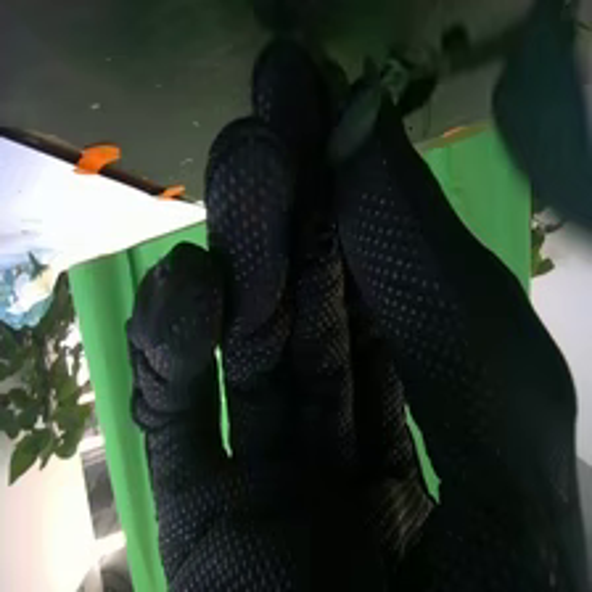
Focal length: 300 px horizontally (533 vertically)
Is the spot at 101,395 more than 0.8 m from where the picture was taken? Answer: yep
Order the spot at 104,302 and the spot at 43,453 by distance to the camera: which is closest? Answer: the spot at 104,302
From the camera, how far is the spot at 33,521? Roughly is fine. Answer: about 2.5 m
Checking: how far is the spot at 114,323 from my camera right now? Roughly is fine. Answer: about 1.3 m
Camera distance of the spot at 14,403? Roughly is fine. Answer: about 2.4 m
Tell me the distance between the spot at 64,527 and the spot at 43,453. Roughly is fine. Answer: about 0.6 m
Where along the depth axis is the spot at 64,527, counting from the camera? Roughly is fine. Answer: about 2.9 m
